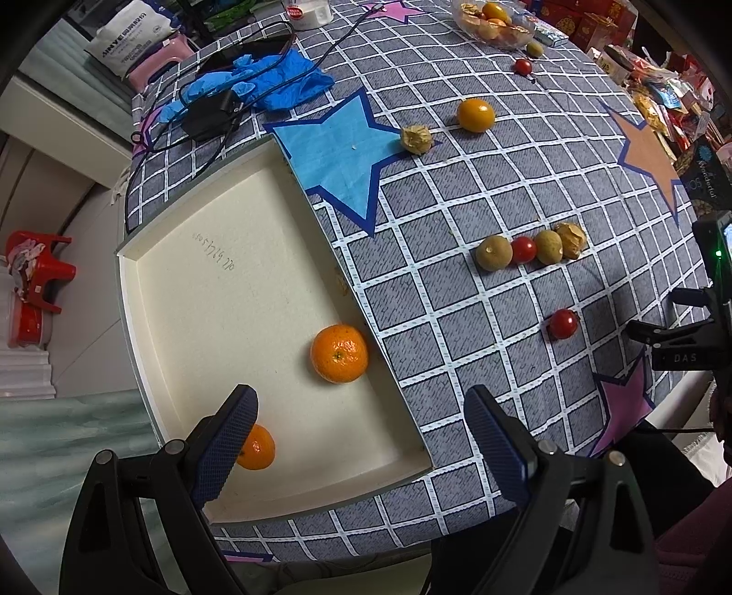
Of pixel (348, 153) and pixel (229, 460), the camera is closer to pixel (229, 460).
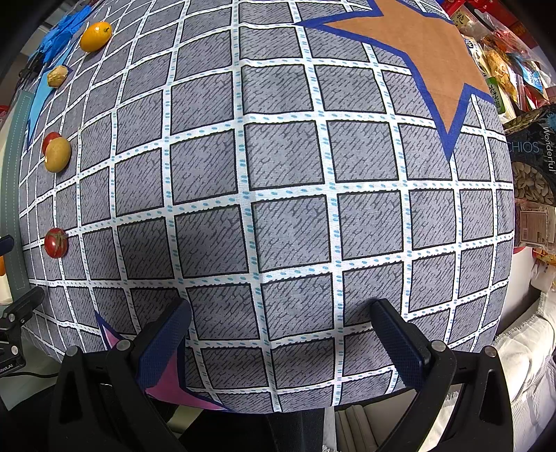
Of pixel (324, 390) and pixel (330, 78), the camera is closer to pixel (330, 78).
